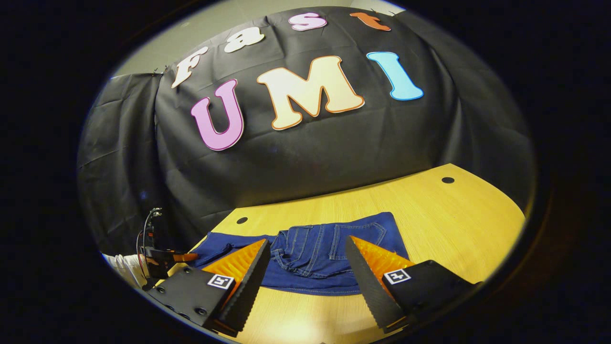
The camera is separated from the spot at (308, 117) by 524 mm.
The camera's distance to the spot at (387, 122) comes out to 494 mm.
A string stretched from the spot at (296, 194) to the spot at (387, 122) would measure 502 mm.
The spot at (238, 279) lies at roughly 70 mm from the camera.
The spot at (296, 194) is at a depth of 647 mm.
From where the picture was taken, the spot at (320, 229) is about 341 mm away.
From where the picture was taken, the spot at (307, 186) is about 623 mm away.
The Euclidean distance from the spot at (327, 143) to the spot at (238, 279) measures 536 mm.
